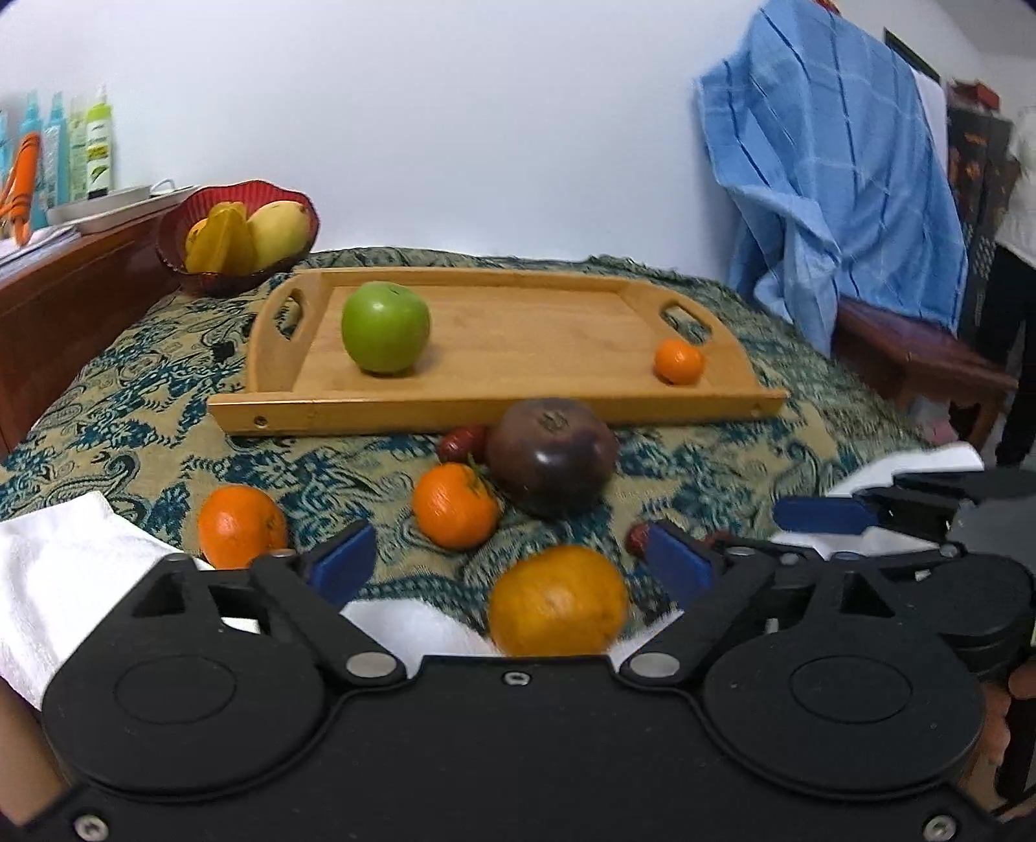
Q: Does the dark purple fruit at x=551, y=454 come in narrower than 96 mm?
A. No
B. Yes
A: B
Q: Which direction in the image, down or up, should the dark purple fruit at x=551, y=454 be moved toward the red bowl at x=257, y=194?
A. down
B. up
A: B
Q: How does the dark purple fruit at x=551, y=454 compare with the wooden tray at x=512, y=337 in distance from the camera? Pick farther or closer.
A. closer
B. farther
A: A
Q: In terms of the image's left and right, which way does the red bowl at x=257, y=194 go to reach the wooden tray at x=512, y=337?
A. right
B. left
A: A
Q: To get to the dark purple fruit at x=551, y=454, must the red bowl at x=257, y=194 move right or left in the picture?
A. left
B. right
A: B
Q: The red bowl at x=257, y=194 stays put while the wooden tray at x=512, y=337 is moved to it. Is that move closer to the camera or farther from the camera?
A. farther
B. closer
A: A
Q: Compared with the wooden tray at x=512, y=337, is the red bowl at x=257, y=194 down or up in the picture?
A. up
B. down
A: A
